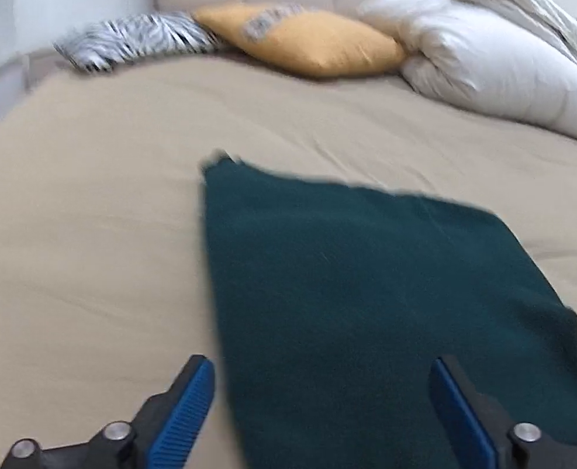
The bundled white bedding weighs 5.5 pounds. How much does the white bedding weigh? The white bedding weighs 5.5 pounds.
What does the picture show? A gripper is held over a dark green cloth lying on a beige surface, with a yellow cushion, a zebra-patterned item and bundled white bedding behind it.
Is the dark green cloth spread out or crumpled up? The dark green cloth is spread out mostly flat.
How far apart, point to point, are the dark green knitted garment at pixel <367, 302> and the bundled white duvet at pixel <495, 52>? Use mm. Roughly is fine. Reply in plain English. Somewhere around 656mm.
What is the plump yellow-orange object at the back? A cushion
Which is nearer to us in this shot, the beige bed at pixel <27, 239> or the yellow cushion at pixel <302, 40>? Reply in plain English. The beige bed, it seems.
